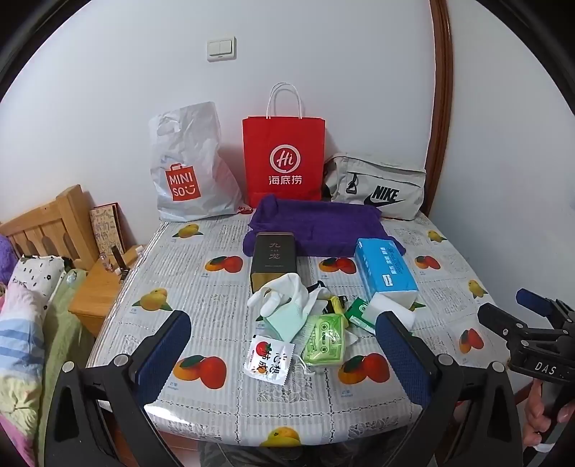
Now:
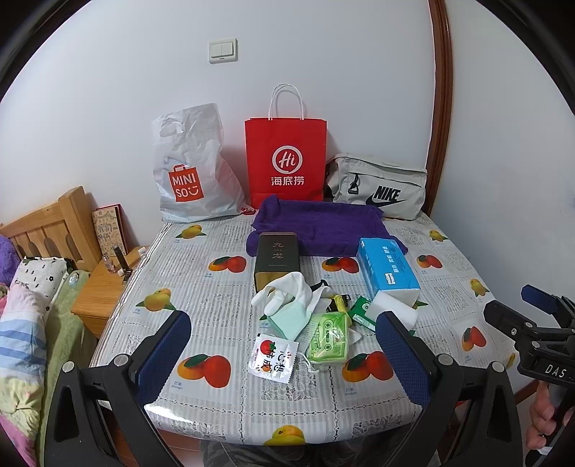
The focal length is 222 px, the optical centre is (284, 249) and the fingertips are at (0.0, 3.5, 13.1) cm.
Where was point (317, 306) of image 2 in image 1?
[313, 308]
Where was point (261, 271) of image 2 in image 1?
[257, 272]
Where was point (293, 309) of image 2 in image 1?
[289, 311]
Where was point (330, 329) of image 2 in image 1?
[326, 331]
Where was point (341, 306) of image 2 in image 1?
[338, 308]
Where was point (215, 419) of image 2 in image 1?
[211, 420]
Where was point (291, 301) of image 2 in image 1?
[287, 302]
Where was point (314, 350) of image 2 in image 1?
[310, 352]
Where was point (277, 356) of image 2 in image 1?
[272, 358]
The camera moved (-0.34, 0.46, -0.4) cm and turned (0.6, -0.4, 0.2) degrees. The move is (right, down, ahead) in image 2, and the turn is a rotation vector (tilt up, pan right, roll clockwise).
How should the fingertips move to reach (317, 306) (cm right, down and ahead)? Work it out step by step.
Match in image 1: (313, 308)
Lens distortion: small
With the camera's turn undone = (313, 308) rotated by (-0.6, 0.4, -0.2) degrees = (315, 310)
Shift in y = 310 - 306 = 4 px, too small to triangulate
Depth ≈ 32.1 cm
Right of the camera ≈ 5.0 cm
Down from the camera ≈ 8.5 cm
Offset = (right, down, depth) - fingertips = (5.0, 8.5, 32.1) - (0.0, 3.5, 13.1) = (5.0, 5.0, 19.0) cm
Between the fingers? no
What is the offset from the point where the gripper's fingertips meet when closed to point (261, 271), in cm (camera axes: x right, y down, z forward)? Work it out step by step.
Match in image 1: (257, 272)
Lens distortion: small
With the camera's turn undone = (257, 272) rotated by (-0.6, 0.4, -0.2) degrees = (259, 274)
Shift in y = 274 - 271 = 3 px, too small to triangulate
Depth ≈ 36.8 cm
Right of the camera = (x - centre x) * depth / focal length = (261 - 284) * 36.8 / 222 = -3.8 cm
Down from the camera = (y - centre y) * depth / focal length = (271 - 249) * 36.8 / 222 = 3.6 cm
Offset = (right, down, depth) - fingertips = (-3.8, 3.6, 36.8) - (0.0, 3.5, 13.1) = (-3.8, 0.1, 23.7) cm
Between the fingers? no
